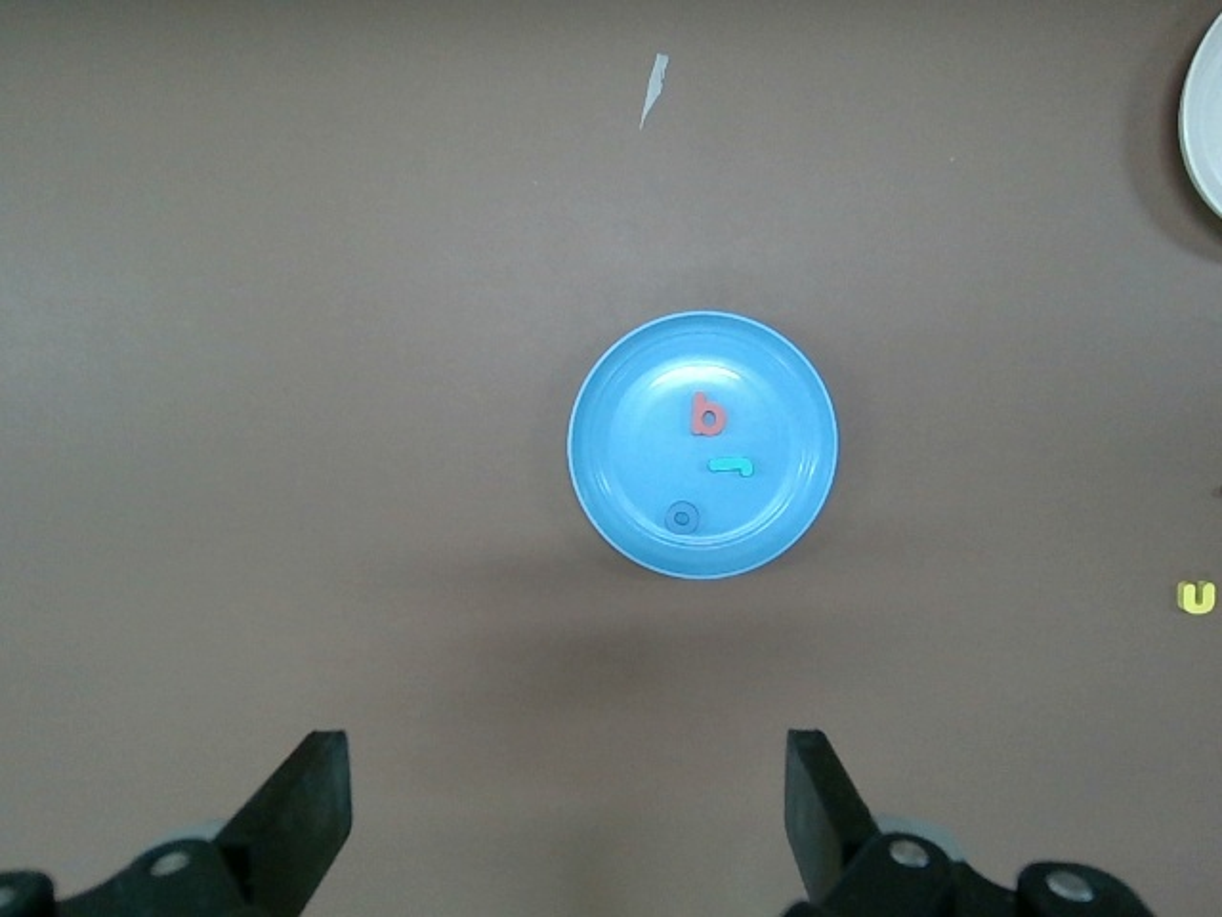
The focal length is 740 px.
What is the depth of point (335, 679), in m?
0.600
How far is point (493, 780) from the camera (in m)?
0.604
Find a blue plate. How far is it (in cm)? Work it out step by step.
Position in the image: (701, 428)
Endpoints: (568, 445), (837, 445)
Size in the image = 837 − 568 = 269 px
True size ≈ 19.7 cm
Depth = focal length × true size / size in the image = 740 × 19.7 / 269 = 54.2 cm
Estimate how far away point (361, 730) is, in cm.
60.4
